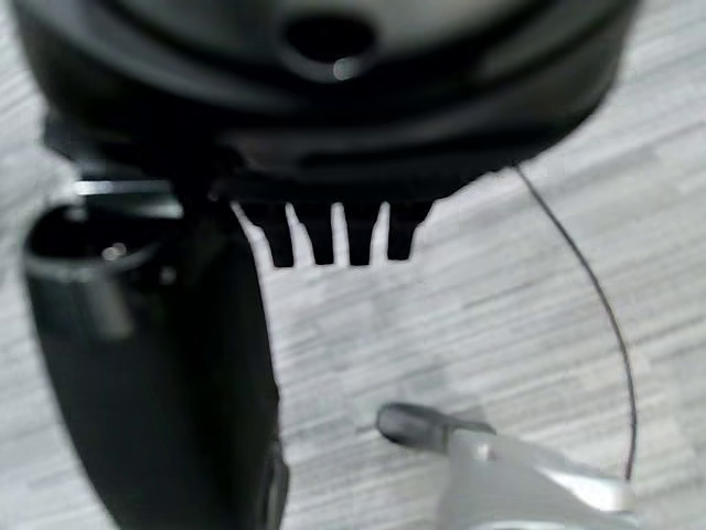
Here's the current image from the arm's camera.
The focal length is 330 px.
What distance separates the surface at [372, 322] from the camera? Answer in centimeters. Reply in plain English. 63.5 cm or so.
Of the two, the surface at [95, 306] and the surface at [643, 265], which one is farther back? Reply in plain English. Looks like the surface at [643, 265].
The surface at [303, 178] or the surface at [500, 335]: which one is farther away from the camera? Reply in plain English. the surface at [500, 335]
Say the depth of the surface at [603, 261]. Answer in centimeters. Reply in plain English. Depth: 59.4 cm.
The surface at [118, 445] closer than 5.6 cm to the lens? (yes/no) no
